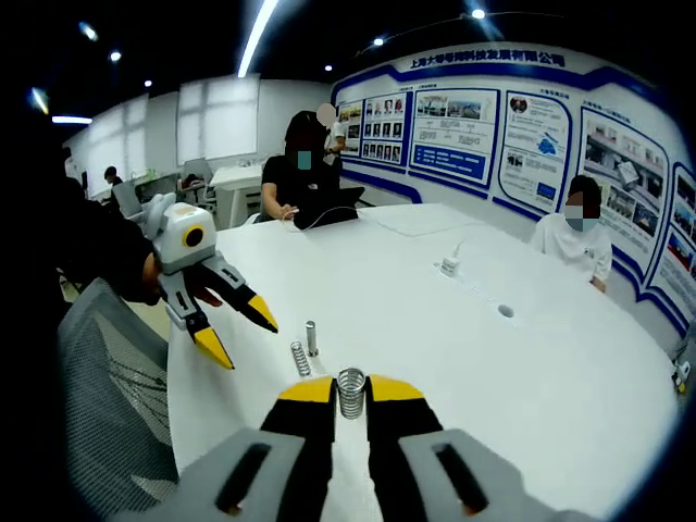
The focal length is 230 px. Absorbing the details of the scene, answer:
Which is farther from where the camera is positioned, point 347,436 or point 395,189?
point 395,189

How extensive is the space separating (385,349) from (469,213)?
236.9 cm

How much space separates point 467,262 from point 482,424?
0.452 meters

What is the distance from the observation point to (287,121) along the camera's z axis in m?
3.810

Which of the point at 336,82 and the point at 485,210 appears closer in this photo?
the point at 485,210

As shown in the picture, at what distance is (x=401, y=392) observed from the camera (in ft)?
0.278

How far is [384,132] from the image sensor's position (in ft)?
9.672

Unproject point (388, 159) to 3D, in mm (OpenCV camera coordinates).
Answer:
(539, -1604, 3065)

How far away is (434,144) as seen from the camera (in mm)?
2288

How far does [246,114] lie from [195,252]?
4.648 metres

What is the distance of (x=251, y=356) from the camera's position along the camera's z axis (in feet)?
0.937

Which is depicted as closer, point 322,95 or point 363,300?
point 363,300

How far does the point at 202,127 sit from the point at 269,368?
4693 mm

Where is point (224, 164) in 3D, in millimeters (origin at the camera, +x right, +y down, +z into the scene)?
(-2458, -2007, 3606)

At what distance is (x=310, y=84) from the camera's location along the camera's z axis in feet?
11.787

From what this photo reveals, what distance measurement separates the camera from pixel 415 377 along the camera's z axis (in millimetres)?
273

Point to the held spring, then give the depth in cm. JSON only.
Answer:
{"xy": [350, 393], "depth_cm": 11.1}

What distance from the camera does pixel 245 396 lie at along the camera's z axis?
0.229m
